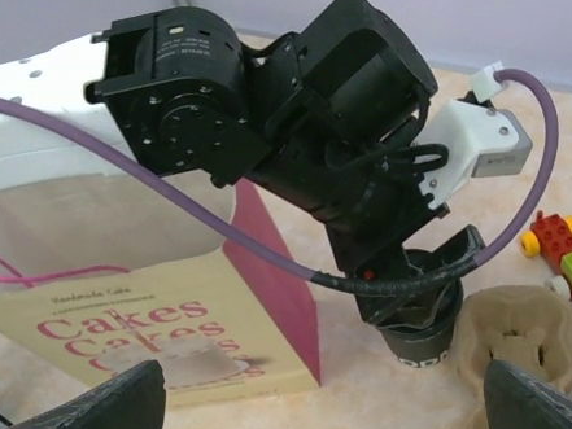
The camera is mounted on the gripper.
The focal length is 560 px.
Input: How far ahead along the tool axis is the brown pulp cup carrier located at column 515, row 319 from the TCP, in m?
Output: About 0.24 m along the axis.
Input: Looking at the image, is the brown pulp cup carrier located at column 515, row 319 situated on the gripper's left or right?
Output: Right, I think.
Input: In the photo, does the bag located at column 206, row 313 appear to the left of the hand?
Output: Yes.
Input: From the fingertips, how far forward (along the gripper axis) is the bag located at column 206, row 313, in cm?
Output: Something like 18 cm.
